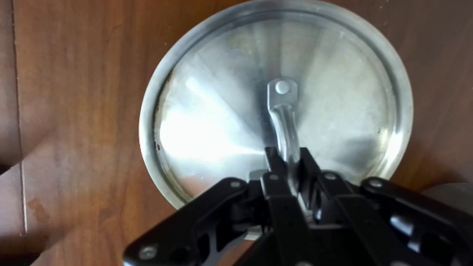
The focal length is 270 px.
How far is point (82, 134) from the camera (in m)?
0.206
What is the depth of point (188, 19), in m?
0.188
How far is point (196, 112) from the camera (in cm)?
17.4
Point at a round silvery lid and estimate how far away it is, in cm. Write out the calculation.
Pixel: (301, 41)
Opposite edges: (140, 114), (407, 78)
Size in the image = sqrt((407 - 140)**2 + (114 - 78)**2) = 269 px
Actual size ~ 17.4 cm
Distance from the camera = focal length * actual size / size in the image = 270 * 17.4 / 269 = 17.5 cm
